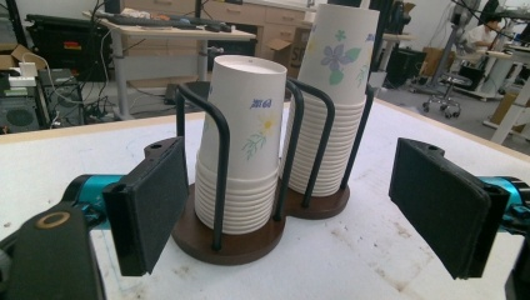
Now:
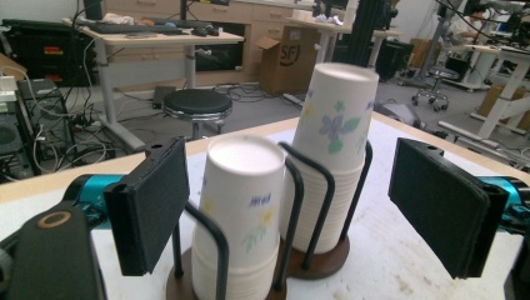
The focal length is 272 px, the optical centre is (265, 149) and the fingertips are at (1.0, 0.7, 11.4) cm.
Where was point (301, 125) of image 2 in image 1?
[305, 61]
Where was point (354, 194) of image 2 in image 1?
[354, 137]
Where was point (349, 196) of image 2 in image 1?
[349, 135]
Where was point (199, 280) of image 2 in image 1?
[200, 200]
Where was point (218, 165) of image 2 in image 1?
[223, 66]
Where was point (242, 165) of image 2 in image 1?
[245, 68]
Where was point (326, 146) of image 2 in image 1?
[328, 77]
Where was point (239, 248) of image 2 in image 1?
[240, 153]
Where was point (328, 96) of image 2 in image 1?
[329, 27]
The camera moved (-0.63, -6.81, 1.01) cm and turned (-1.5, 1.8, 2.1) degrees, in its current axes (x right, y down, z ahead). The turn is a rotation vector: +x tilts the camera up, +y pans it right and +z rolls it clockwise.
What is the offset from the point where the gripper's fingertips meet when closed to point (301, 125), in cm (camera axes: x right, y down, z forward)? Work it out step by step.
In image 1: (305, 61)
Lens distortion: small
With the camera's turn undone = (305, 61) rotated by (1.5, -1.8, -2.1) degrees = (293, 52)
Shift in y = 52 - 125 = -73 px
Pixels from centre = 52 - 149 = -97 px
Depth = (focal length × move down - pixels from centre × move ahead) / shift = (272 × (-6.81) - (-97) × 1.01) / (-73) = (-1852.32 - (-97.97)) / (-73) = -1754.35 / (-73) = 24.0 cm
Right of the camera = (x - centre x) × depth / focal length = (301 - 265) × 24.0 / 272 = 3.2 cm
Down from the camera = (y - centre y) × depth / focal length = (125 - 149) × 24.0 / 272 = -2.1 cm
From the fingertips = (right, down, depth) - fingertips = (3.2, -2.1, 24.0) - (1.0, 0.7, 11.4) = (2.2, -2.8, 12.6) cm
If I closed now, would that point be between the fingertips? no
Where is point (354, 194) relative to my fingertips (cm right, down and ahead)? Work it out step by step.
In image 1: (354, 137)
Lens distortion: small
With the camera's turn undone = (354, 137) rotated by (1.5, -1.8, -2.1) degrees = (344, 127)
Shift in y = 127 - 194 = -67 px
Pixels from centre = 127 - 149 = -22 px
Depth = (focal length × move down - pixels from centre × move ahead) / shift = (272 × (-6.81) - (-22) × 1.01) / (-67) = (-1852.32 - (-22.22)) / (-67) = -1830.1 / (-67) = 27.3 cm
Right of the camera = (x - centre x) × depth / focal length = (354 - 265) × 27.3 / 272 = 8.9 cm
Down from the camera = (y - centre y) × depth / focal length = (194 - 149) × 27.3 / 272 = 4.5 cm
From the fingertips = (right, down, depth) - fingertips = (8.9, 4.5, 27.3) - (1.0, 0.7, 11.4) = (7.9, 3.8, 15.9) cm
If I closed now, would that point be between the fingertips? no
